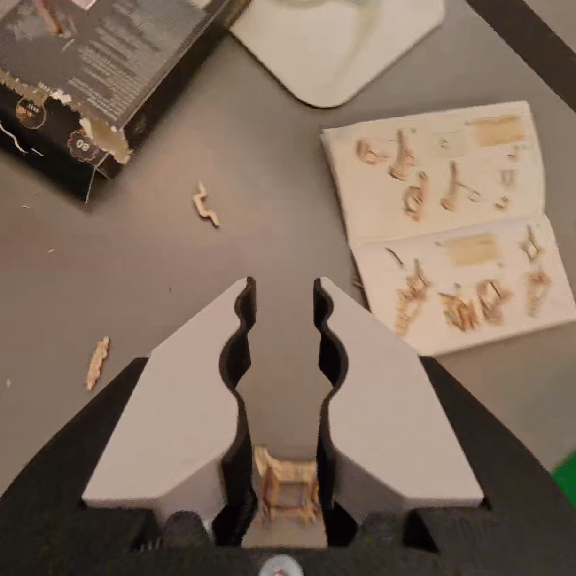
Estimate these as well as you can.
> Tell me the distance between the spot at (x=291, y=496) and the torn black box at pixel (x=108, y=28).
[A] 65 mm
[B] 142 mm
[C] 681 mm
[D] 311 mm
[D] 311 mm
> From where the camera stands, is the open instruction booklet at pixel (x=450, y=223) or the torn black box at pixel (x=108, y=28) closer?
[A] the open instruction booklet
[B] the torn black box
[B] the torn black box
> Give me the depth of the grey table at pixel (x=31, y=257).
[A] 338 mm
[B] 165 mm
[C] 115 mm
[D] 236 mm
[D] 236 mm
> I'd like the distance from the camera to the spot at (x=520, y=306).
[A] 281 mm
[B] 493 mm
[A] 281 mm
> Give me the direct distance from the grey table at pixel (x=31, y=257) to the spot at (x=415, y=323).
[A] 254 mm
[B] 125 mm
[A] 254 mm
